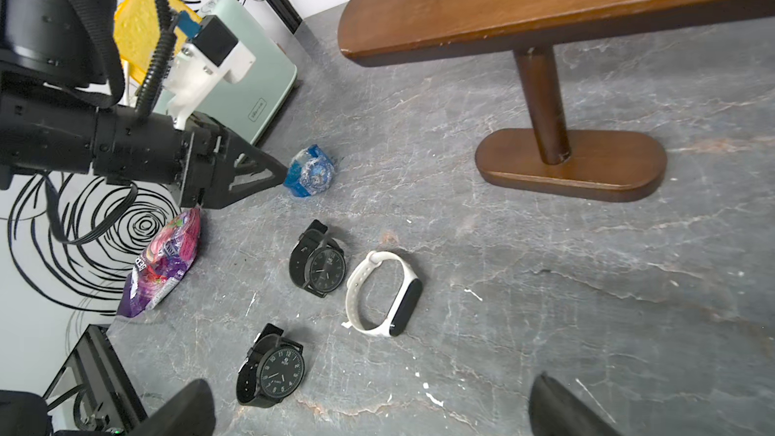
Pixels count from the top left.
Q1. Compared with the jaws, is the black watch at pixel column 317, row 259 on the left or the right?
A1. I'm going with left.

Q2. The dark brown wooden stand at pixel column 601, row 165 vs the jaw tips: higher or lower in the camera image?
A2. The dark brown wooden stand at pixel column 601, row 165 is higher in the camera image.

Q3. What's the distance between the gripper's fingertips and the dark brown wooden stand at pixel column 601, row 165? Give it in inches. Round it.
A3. Something like 9 inches.

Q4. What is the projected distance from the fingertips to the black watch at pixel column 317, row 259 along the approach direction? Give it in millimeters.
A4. Roughly 187 millimeters ahead of the tips.

